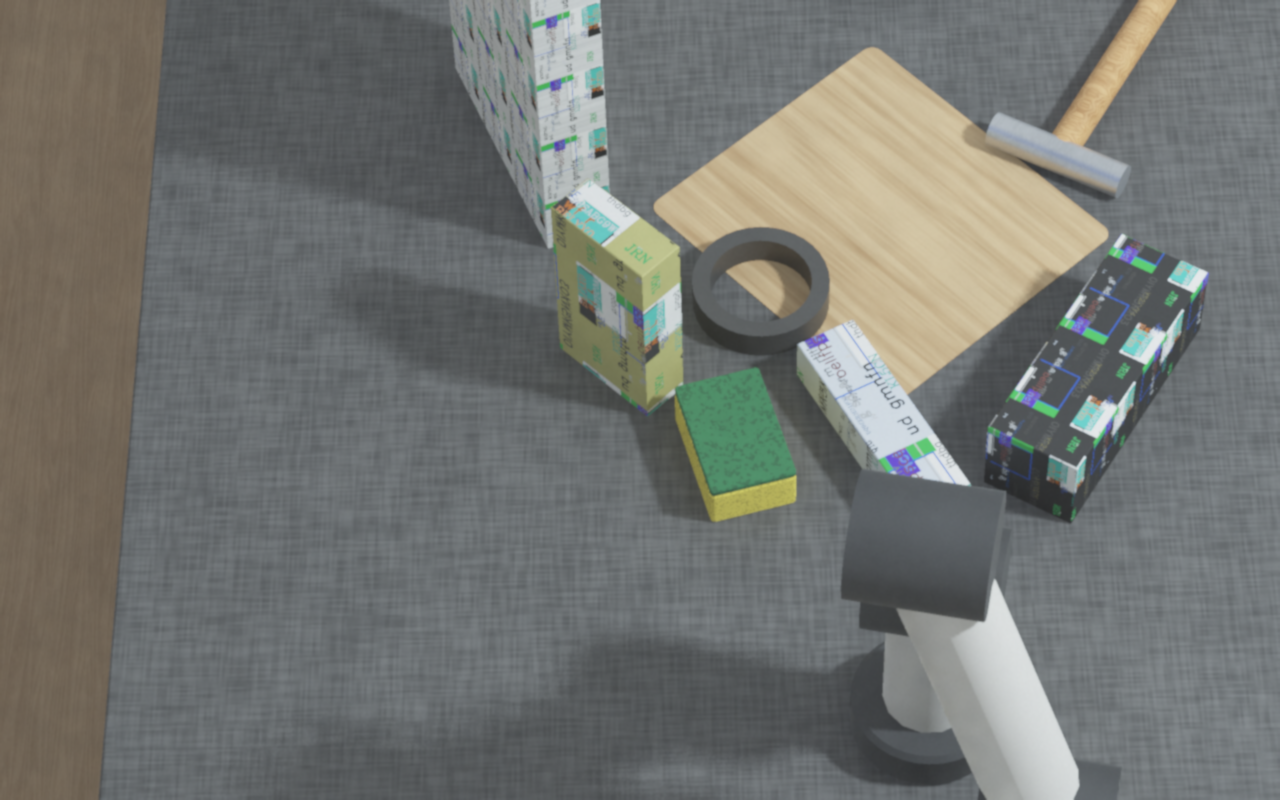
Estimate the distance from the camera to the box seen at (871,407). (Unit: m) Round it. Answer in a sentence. From where the picture was taken, the box seen at (871,407) is about 2.8 m away.
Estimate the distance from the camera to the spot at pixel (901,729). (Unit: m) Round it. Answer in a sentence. From where the picture was taken, the spot at pixel (901,729) is about 2.7 m away.
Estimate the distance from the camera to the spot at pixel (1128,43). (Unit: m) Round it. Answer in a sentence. From where the picture was taken, the spot at pixel (1128,43) is about 3.0 m away.
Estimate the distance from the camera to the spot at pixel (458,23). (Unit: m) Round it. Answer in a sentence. From where the picture was taken, the spot at pixel (458,23) is about 3.0 m away.
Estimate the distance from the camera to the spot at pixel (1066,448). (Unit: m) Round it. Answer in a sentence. From where the picture was taken, the spot at pixel (1066,448) is about 2.8 m away.
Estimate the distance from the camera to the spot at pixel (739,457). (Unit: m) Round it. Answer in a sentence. From where the picture was taken, the spot at pixel (739,457) is about 2.8 m away.
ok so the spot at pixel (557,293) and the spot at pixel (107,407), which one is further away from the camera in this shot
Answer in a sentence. Seen from the camera, of the spot at pixel (557,293) and the spot at pixel (107,407) the further one is the spot at pixel (107,407).
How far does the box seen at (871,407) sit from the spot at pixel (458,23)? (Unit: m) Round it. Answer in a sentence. The actual distance between the spot at pixel (458,23) and the box seen at (871,407) is close to 0.5 m.
